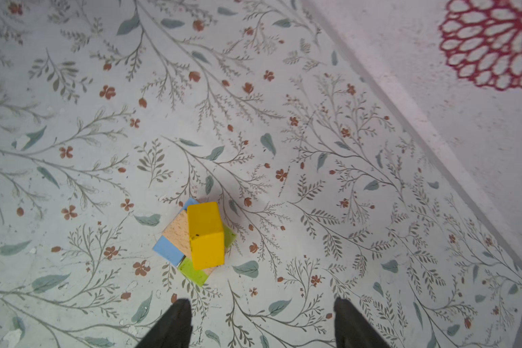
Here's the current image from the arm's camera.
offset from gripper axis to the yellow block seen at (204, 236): left 5 cm, down 4 cm
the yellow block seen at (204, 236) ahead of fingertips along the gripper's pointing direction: 9 cm
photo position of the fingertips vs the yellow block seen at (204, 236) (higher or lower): lower
